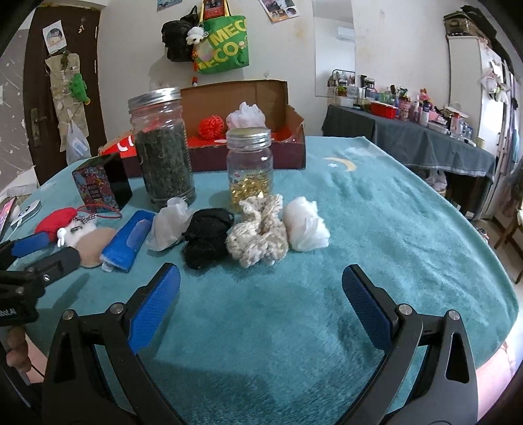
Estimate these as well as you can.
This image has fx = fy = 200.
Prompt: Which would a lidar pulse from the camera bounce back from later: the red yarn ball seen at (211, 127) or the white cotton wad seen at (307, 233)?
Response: the red yarn ball

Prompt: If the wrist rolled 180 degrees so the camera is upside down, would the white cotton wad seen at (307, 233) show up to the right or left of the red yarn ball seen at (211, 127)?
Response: left

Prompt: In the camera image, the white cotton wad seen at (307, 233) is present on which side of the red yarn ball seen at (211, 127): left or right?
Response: right

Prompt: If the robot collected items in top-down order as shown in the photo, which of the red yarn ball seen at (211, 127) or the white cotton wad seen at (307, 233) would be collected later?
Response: the white cotton wad

